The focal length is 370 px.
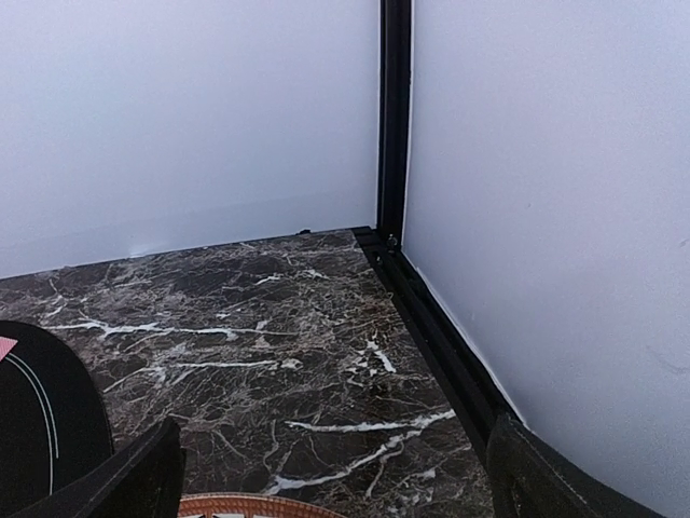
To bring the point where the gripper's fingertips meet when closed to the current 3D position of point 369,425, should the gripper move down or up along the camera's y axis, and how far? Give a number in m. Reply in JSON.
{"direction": "down", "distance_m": 0.060}

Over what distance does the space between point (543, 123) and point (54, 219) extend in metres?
0.57

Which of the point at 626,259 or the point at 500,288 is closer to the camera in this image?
the point at 626,259

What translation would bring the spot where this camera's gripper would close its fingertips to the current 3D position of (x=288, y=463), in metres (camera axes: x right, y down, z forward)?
(-0.030, 0.076, 0.113)

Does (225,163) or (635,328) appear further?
(225,163)

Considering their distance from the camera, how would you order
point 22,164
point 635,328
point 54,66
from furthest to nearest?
1. point 22,164
2. point 54,66
3. point 635,328

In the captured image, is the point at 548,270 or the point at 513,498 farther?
the point at 548,270

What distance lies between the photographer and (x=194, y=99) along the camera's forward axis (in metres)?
0.39

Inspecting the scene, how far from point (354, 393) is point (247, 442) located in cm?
8.4

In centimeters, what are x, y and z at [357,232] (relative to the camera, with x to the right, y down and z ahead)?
(3.0, -3.7, 50.1)

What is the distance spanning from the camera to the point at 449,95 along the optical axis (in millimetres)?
330

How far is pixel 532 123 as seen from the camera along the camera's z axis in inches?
8.96

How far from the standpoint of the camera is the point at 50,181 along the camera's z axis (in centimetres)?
38.1

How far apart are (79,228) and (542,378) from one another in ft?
1.83

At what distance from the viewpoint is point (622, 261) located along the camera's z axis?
0.17 metres

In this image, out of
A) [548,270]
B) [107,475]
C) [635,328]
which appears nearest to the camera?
[107,475]

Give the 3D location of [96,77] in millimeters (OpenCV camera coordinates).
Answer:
(-283, -217, 339)

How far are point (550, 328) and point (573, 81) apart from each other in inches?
6.74

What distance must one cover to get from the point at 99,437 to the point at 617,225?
0.37 m

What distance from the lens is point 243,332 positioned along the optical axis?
31.3 cm

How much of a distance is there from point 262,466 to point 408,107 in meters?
0.41

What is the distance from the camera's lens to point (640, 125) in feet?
0.46

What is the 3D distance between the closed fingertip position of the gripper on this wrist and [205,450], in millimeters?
165

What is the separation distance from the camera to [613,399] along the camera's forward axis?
173mm

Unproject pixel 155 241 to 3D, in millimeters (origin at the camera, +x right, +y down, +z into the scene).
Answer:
(-244, -25, 463)

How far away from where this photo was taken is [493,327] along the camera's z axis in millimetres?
309

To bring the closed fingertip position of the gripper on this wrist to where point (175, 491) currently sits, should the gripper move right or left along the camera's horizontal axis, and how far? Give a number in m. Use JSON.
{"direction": "left", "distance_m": 0.046}
